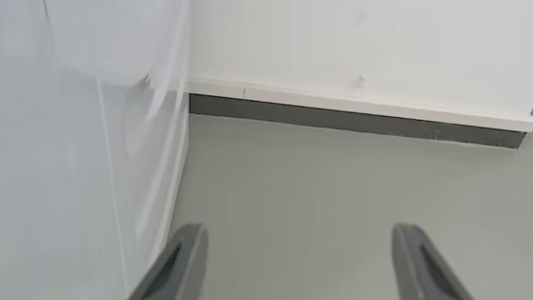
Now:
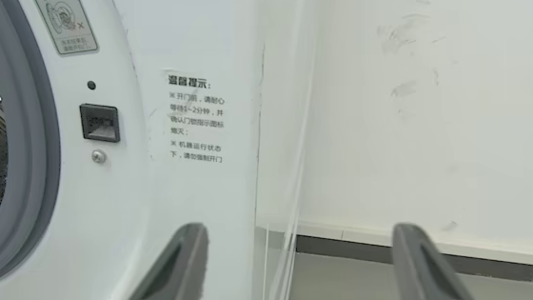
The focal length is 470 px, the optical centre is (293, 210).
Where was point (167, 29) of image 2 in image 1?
out of view
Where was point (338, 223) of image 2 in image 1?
[237, 79]
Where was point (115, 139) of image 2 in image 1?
out of view
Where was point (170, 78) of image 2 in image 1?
out of view
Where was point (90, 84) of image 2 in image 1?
out of view
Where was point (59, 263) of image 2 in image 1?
out of view
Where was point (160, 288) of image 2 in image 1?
on the gripper
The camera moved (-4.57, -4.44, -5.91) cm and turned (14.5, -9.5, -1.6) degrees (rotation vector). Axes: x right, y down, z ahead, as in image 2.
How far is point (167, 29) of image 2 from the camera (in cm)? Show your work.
Same point in image 1: out of view, so can't triangulate
Estimated depth ~ 23.4 cm
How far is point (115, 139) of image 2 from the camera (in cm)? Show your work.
Same point in image 1: out of view, so can't triangulate
Estimated depth ~ 28.6 cm
